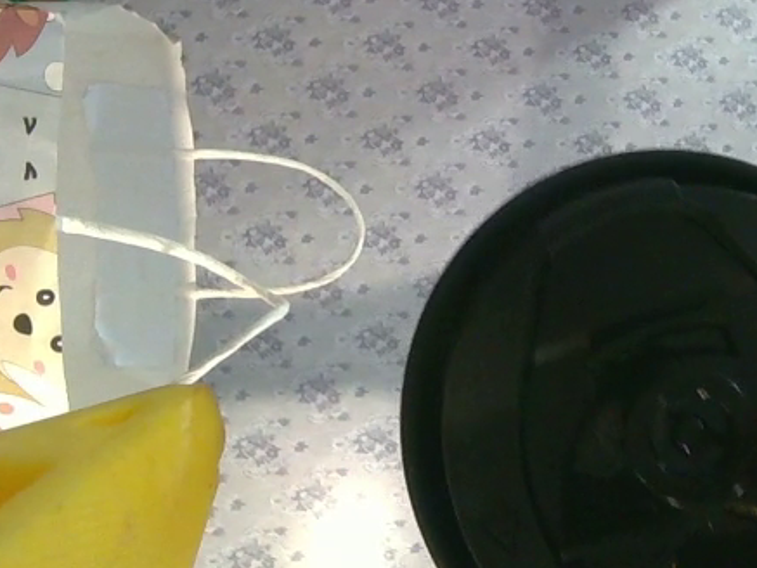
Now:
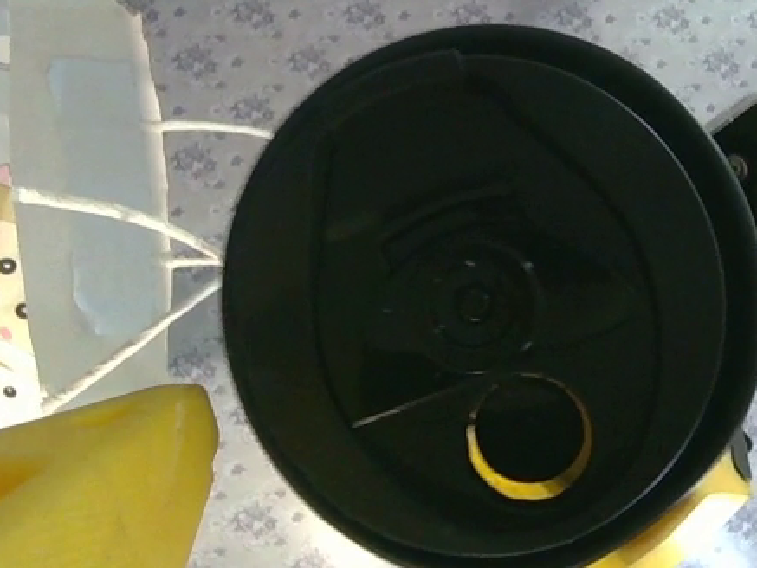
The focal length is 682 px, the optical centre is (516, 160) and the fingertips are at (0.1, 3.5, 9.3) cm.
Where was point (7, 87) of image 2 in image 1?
[57, 114]
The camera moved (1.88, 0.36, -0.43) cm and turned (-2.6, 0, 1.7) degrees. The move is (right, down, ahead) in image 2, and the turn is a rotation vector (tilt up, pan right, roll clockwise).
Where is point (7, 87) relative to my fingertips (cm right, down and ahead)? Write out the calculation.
Same point in image 1: (57, 114)
Lens distortion: small
Corrected for the turn = (57, 114) rotated by (2.6, 0, -1.7) degrees = (54, 97)
Parallax in x = 54 - 7 = 47 px
Pixels from centre = 54 - 516 = -462 px
Depth = (focal length * move right - pixels from centre * move ahead) / parallax = (682 * 1.88 - (-462) * (-0.43)) / 47 = (1282.16 - 198.66) / 47 = 1083.5 / 47 = 23.1 cm
Right of the camera ~ -17.5 cm
Down from the camera ~ -2.5 cm
Offset = (right, down, depth) - fingertips = (-17.5, -2.5, 23.1) - (0.1, 3.5, 9.3) = (-17.6, -6.0, 13.8) cm
If I closed now, would that point be between the fingertips? no
